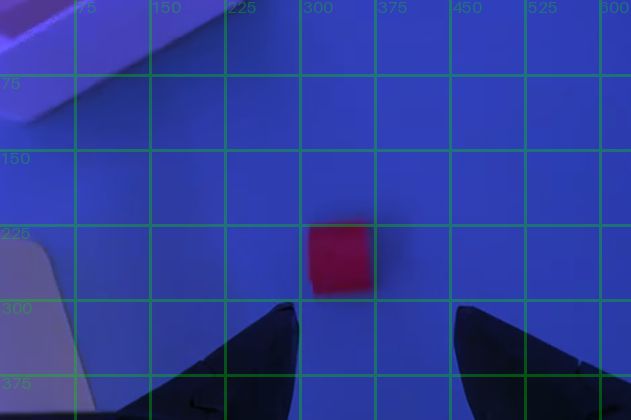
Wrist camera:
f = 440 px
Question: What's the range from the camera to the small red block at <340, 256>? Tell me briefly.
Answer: Roughly 20.4 centimetres.

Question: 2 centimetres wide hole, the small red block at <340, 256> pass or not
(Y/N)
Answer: N

